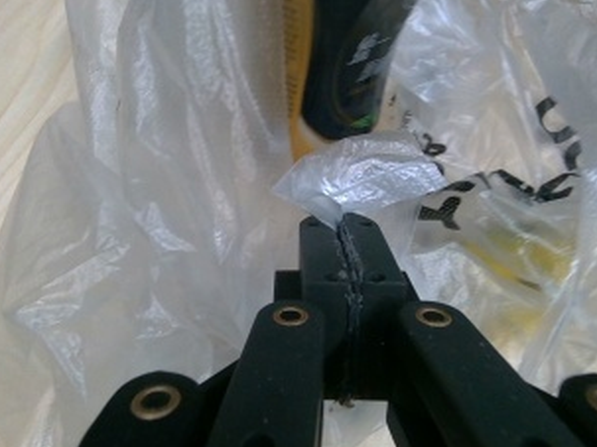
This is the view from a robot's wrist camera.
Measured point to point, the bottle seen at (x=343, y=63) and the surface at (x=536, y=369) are 14 centimetres apart.
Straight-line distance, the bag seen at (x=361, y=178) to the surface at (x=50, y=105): 18 centimetres.
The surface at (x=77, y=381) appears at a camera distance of 16 centimetres.
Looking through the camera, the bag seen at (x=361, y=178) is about 10 centimetres away.
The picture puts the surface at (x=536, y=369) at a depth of 17 centimetres.
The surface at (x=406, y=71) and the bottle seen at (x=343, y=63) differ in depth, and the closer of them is the bottle seen at (x=343, y=63).
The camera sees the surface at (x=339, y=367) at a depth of 8 centimetres.
